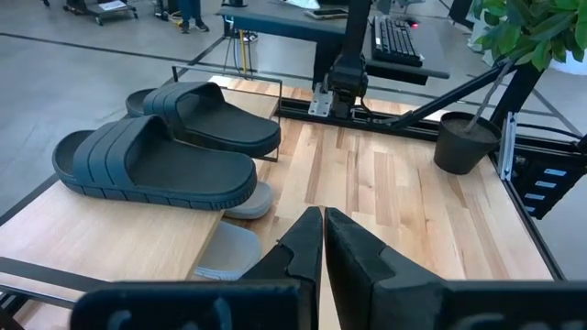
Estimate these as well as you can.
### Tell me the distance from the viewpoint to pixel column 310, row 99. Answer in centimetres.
~83.8 cm

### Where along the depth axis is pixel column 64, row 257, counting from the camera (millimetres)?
~263 mm

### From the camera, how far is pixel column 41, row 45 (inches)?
~117.0 in

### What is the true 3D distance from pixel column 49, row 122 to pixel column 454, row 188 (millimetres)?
~2496 mm

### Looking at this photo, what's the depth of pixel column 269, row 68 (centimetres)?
~299.0 cm

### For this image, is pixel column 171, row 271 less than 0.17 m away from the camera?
no

